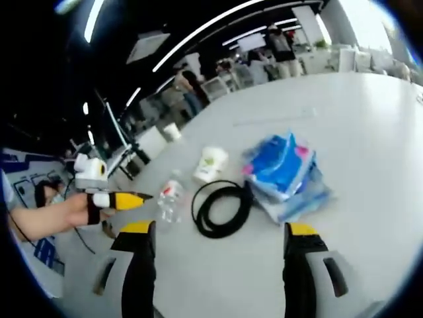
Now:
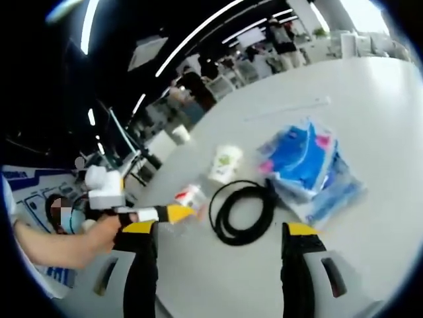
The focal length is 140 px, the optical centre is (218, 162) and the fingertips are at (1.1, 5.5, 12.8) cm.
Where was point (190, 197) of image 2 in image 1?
[174, 192]
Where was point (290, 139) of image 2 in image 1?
[271, 146]
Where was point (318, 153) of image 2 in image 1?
[295, 161]
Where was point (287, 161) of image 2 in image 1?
[265, 166]
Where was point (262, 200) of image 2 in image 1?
[240, 199]
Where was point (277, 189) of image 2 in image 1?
[254, 190]
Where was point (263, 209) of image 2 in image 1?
[240, 207]
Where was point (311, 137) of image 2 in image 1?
[291, 146]
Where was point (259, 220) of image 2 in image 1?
[236, 217]
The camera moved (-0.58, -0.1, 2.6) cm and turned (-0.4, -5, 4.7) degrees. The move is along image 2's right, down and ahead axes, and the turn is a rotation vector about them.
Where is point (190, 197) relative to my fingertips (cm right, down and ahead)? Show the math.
Same point in image 1: (174, 192)
Lens distortion: small
With the camera's turn undone = (174, 192) rotated by (0.4, 5, -4.7) degrees = (190, 193)
Disparity in y = 193 - 197 = -4 px, too small to triangulate
Depth by eye: about 27.1 cm
Right of the camera: about -5.7 cm
Down from the camera: about 7.1 cm
Offset = (right, down, depth) - fingertips = (-5.7, 7.1, 27.1) - (1.1, 5.5, 12.8) = (-6.8, 1.6, 14.3) cm
Between the fingers? no
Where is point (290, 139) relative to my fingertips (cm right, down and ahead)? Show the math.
Same point in image 1: (271, 146)
Lens distortion: small
With the camera's turn undone = (271, 146) rotated by (0.4, 5, -4.7) degrees = (284, 139)
Disparity in x = 284 - 290 = -6 px, too small to triangulate
Depth by eye: about 23.9 cm
Right of the camera: about 13.6 cm
Down from the camera: about -4.3 cm
Offset = (right, down, depth) - fingertips = (13.6, -4.3, 23.9) - (1.1, 5.5, 12.8) = (12.5, -9.8, 11.1) cm
Between the fingers? no
